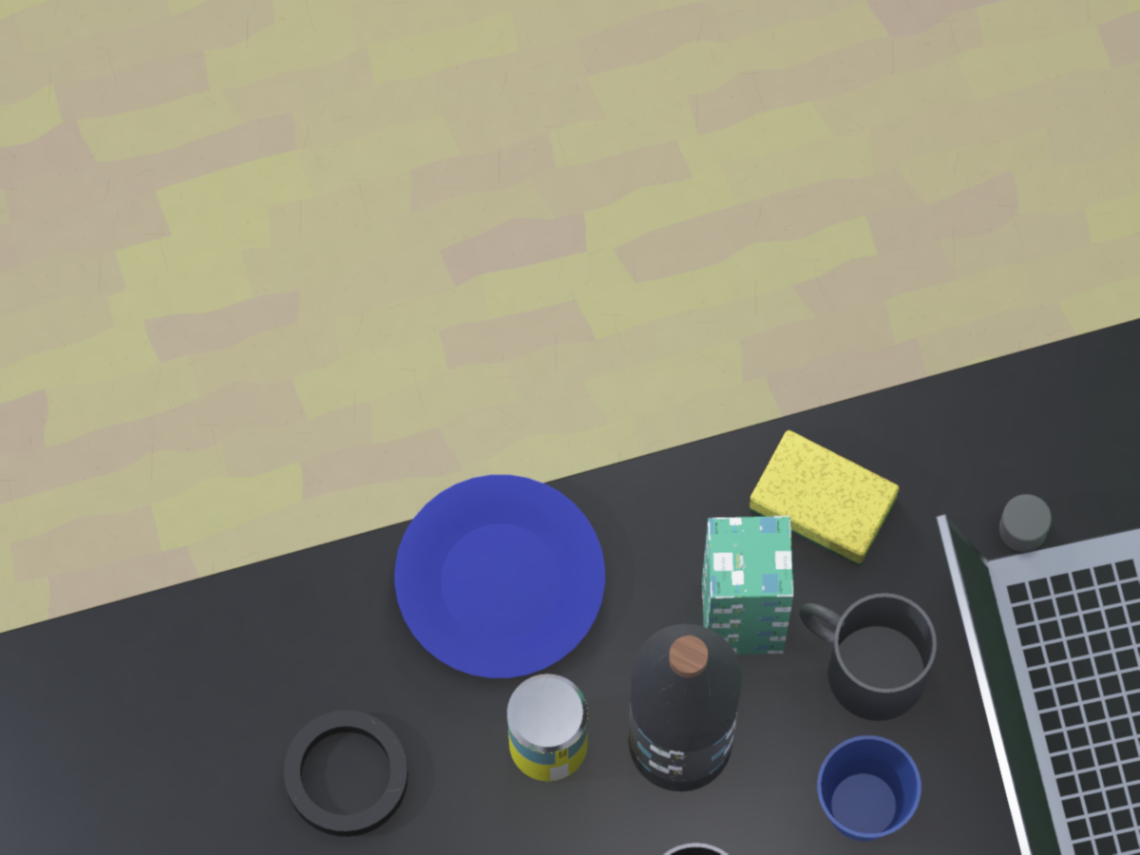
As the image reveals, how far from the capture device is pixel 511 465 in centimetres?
479.9

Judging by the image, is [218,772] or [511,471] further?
[511,471]

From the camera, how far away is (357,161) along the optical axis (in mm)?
4897

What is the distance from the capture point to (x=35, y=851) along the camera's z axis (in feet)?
12.32

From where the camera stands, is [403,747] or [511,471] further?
[511,471]

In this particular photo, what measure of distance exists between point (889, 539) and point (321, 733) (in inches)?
20.22

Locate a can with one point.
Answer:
(547, 727)

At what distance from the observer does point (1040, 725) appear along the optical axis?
377.0 centimetres

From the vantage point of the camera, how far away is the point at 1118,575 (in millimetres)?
3806

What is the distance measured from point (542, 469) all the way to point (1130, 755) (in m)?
1.17

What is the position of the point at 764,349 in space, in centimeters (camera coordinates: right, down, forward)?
(21.0, -8.5, 483.5)

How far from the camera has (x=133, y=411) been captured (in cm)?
481.7

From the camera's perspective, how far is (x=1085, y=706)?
3.77m

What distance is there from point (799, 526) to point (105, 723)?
0.61 metres

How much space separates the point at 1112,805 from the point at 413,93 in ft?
4.90

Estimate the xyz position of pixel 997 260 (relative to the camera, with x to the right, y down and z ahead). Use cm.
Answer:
(46.5, -18.1, 486.3)

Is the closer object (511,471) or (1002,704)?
(1002,704)

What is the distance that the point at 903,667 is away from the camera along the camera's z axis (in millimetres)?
3793
